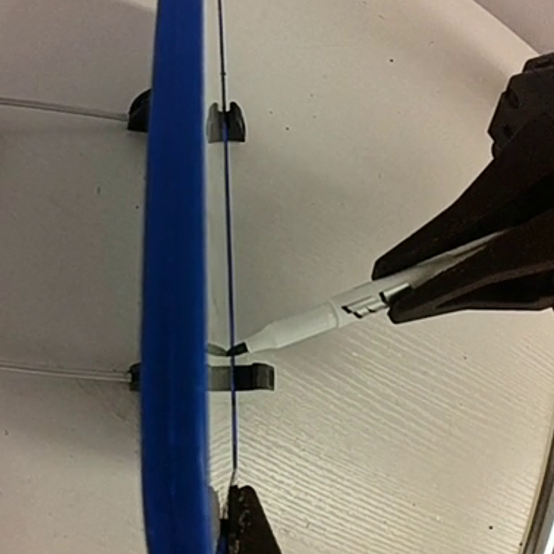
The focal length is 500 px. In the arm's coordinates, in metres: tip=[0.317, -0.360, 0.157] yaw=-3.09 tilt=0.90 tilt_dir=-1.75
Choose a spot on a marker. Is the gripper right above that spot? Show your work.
Marker: at (367, 299)
Spot straight below the gripper: (135, 478)
Error right in the picture ~ 0.054 m
Error up in the picture ~ 0.056 m
Picture right, in the arm's axes = (cos(yaw), sin(yaw)) = (cos(-3.09), sin(-3.09)) = (-0.999, -0.052)
Picture up, in the arm's axes = (-sin(yaw), cos(yaw)) = (0.052, -0.999)
Move = error right * picture right + error up * picture up = 0.054 * (-0.999, -0.052) + 0.056 * (0.052, -0.999) = (-0.051, -0.059) m
Target = tip + move = (0.317, -0.360) + (-0.051, -0.059) = (0.266, -0.419) m
Distance to move = sqrt((-0.051)**2 + (-0.059)**2) = 0.078 m
Lined up (within 0.02 m)? 0.078 >= 0.02, so no
